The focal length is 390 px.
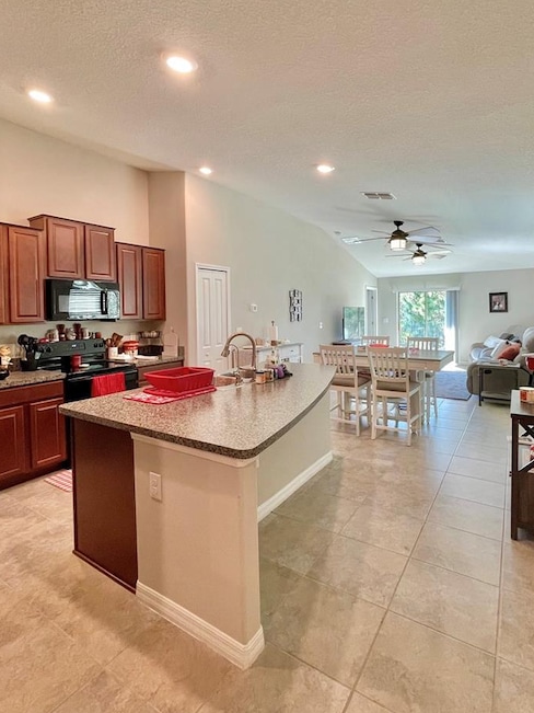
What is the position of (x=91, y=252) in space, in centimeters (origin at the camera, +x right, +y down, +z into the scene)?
(-186, -112, 410)

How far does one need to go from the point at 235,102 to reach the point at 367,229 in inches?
183

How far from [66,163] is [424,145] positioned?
11.7 feet

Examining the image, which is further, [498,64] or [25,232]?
[25,232]

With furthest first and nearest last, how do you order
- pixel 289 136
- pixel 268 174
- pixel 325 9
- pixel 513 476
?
pixel 268 174
pixel 289 136
pixel 513 476
pixel 325 9

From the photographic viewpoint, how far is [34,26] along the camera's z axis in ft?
6.30

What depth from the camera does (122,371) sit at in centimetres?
411

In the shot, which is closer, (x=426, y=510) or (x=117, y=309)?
(x=426, y=510)

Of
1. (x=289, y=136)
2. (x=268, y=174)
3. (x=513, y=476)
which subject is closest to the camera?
(x=513, y=476)

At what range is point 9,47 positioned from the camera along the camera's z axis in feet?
7.00

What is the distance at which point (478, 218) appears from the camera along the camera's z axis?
5097mm

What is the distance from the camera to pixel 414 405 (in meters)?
4.75

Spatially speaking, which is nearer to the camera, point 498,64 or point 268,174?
point 498,64

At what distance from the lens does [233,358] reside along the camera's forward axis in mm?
3809

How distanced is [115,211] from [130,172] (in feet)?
1.89

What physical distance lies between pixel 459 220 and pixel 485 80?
3.61m

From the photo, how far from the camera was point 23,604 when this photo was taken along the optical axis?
2068mm

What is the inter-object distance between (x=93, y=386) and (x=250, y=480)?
235cm

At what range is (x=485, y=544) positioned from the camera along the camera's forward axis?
2.48 meters

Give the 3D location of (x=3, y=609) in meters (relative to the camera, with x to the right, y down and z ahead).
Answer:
(-1.28, 1.21, 2.03)

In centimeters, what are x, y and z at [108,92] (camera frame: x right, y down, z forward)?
(-109, -182, 257)

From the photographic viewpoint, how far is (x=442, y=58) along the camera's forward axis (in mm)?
1902

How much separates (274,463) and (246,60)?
261 cm
